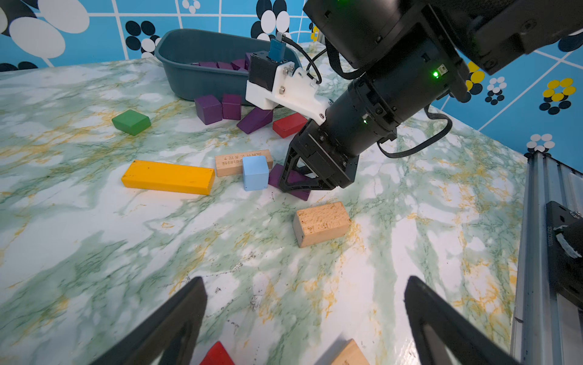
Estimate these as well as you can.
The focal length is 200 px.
### Moving from the cube @ (130, 122) to the tan block @ (320, 223), does the horizontal pixel coordinate increase?
Yes.

### Drawing a vertical divider line midway between the tan block @ (320, 223) and the cube @ (130, 122), which side of it is the cube @ (130, 122) on, right or left?
Left.

